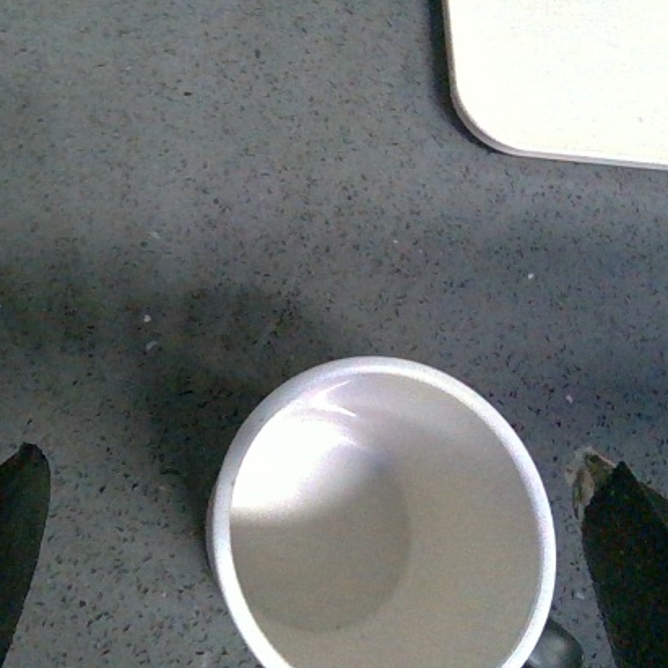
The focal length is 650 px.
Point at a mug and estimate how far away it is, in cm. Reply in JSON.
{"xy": [381, 535], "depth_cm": 24.6}
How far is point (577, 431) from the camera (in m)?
0.273
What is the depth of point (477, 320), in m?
0.283
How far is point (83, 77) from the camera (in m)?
0.297
